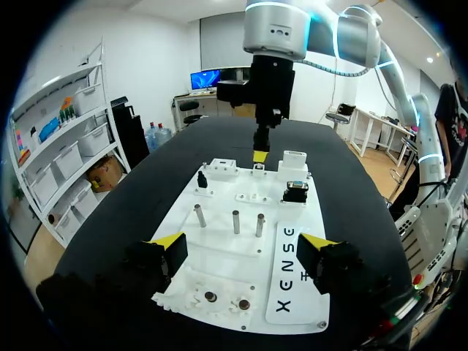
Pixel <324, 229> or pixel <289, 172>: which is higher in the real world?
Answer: pixel <289, 172>
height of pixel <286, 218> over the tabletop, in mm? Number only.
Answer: 0
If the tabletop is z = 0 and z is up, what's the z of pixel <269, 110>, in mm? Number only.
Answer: 148
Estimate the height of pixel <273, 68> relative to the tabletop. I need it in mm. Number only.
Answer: 212
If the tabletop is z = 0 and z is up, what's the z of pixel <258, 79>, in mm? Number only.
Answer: 194
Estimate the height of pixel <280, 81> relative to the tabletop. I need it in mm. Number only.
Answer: 193
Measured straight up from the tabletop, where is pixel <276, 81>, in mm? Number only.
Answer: 193
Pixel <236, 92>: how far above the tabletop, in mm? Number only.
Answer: 175
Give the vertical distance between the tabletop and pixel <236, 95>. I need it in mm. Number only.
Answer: 169
